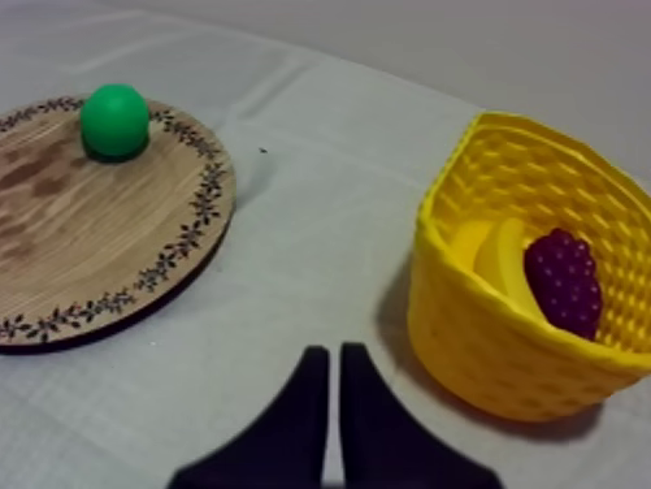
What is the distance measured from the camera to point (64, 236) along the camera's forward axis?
1.126ft

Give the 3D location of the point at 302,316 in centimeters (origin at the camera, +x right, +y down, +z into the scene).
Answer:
(-1.6, 4.8, 33.4)

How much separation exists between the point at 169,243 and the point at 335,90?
0.992 ft

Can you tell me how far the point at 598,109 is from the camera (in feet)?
1.83

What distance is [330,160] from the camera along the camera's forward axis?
0.46 metres

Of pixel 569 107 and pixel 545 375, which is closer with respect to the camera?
pixel 545 375

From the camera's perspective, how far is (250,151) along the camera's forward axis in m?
0.45

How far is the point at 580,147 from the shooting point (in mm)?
373

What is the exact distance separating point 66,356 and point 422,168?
14.01 inches

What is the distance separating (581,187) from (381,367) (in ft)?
0.76

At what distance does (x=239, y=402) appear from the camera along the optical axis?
28.1 centimetres

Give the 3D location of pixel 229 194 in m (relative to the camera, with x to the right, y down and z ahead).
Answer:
(-0.075, -0.039, 0.389)

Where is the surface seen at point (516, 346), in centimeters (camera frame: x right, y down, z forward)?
(9.7, 5.2, 24.0)

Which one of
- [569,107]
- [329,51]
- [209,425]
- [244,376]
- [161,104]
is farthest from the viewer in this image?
[329,51]

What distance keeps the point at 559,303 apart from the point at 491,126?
144 millimetres

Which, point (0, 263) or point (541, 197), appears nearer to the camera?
point (0, 263)

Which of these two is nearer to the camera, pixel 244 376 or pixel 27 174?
pixel 244 376

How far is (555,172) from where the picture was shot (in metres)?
0.39

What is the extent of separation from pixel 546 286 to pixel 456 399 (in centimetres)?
11.5

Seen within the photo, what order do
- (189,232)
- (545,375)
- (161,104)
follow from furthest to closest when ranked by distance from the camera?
(161,104)
(189,232)
(545,375)

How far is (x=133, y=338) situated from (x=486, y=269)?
0.854ft

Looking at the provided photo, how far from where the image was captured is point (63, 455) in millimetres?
234

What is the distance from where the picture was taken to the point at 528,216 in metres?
0.42
